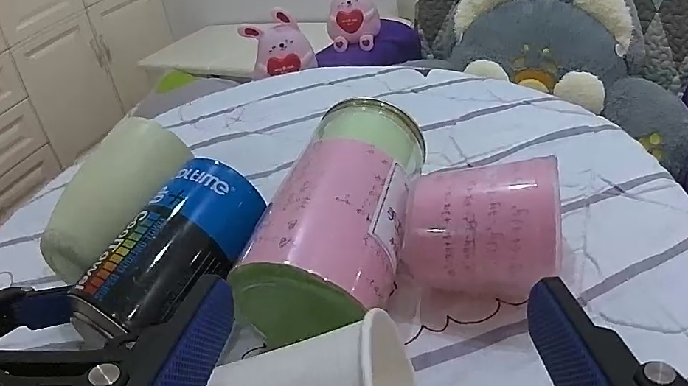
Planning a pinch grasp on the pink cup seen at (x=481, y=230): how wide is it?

2.6 in.

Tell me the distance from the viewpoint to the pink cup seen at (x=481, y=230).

7.4 in.

